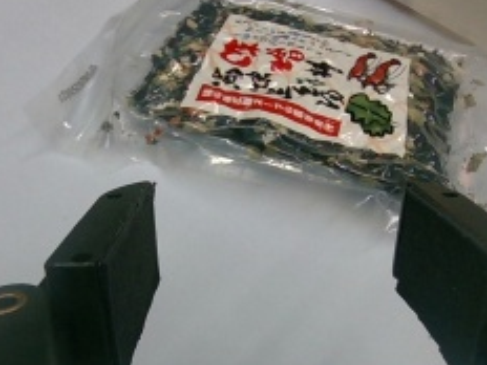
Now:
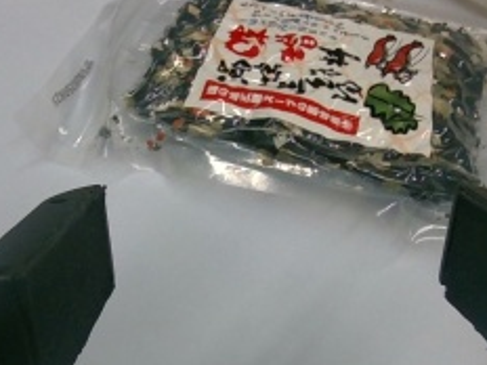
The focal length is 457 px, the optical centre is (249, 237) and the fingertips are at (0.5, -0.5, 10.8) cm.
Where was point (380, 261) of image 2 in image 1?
[358, 249]
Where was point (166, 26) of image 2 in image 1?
[167, 36]
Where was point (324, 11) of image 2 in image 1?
[311, 30]
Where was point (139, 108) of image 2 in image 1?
[139, 106]
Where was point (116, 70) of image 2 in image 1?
[119, 73]
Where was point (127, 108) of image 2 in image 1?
[127, 105]
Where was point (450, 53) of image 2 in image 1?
[424, 71]
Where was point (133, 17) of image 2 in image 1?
[136, 28]
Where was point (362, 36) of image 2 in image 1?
[345, 53]
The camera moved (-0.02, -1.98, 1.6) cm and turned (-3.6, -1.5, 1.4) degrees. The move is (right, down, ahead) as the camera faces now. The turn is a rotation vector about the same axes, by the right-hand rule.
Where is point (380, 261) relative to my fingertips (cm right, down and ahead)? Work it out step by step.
In image 1: (358, 249)
Lens distortion: small
Corrected for the turn = (358, 249) rotated by (3.6, 1.5, -1.4) degrees = (371, 217)
Disparity in y = 217 − 261 = -44 px
Pixels from centre = 217 − 237 = -20 px
Depth = (focal length × move down − pixels from centre × move ahead) / disparity = (457 × (-1.98) − (-20) × 1.6) / (-44) = (-904.86 − (-32)) / (-44) = -872.86 / (-44) = 19.8 cm
Right of the camera = (x − centre x) × depth / focal length = (380 − 249) × 19.8 / 457 = 5.7 cm
Down from the camera = (y − centre y) × depth / focal length = (261 − 237) × 19.8 / 457 = 1.0 cm
Offset = (right, down, depth) − fingertips = (5.7, 1.0, 19.8) − (0.5, -0.5, 10.8) = (5.2, 1.5, 9.0) cm
If I closed now, would that point be between the fingertips? no
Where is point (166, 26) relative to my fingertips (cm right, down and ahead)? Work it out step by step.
In image 1: (167, 36)
Lens distortion: small
Corrected for the turn = (167, 36) rotated by (3.6, 1.5, -1.4) degrees = (172, 4)
Disparity in y = 4 − 26 = -22 px
Pixels from centre = 4 − 237 = -233 px
Depth = (focal length × move down − pixels from centre × move ahead) / disparity = (457 × (-1.98) − (-233) × 1.6) / (-22) = (-904.86 − (-372.8)) / (-22) = -532.06 / (-22) = 24.2 cm
Right of the camera = (x − centre x) × depth / focal length = (166 − 249) × 24.2 / 457 = -4.4 cm
Down from the camera = (y − centre y) × depth / focal length = (26 − 237) × 24.2 / 457 = -11.2 cm
Offset = (right, down, depth) − fingertips = (-4.4, -11.2, 24.2) − (0.5, -0.5, 10.8) = (-4.9, -10.7, 13.4) cm
If I closed now, would that point be between the fingertips? no
